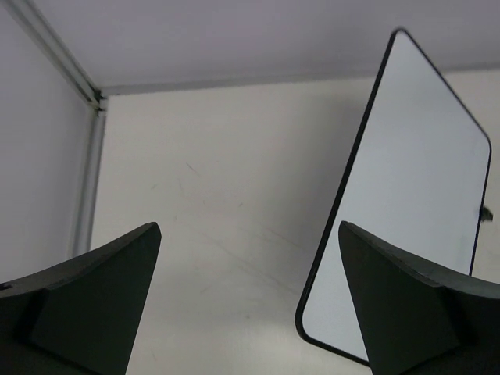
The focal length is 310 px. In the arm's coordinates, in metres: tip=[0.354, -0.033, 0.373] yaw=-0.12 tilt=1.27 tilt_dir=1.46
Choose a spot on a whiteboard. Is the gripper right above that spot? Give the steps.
Whiteboard: at (412, 187)
Going straight down, the gripper lands at: (261, 289)
Gap right in the picture ≈ 0.208 m
Gap up in the picture ≈ 0.121 m
Picture right, in the arm's axes = (cos(yaw), sin(yaw)) = (cos(-0.12), sin(-0.12)) = (0.993, -0.120)
Picture up, in the arm's axes = (-sin(yaw), cos(yaw)) = (0.120, 0.993)
Move = gap right × picture right + gap up × picture up = 0.208 × (0.993, -0.120) + 0.121 × (0.120, 0.993) = (0.221, 0.095) m
New position = tip + move = (0.354, -0.033) + (0.221, 0.095) = (0.575, 0.062) m
Distance to move = √(0.221² + 0.095²) = 0.241 m
Lined up (within 0.02 m)? 0.241 ≥ 0.02, so no
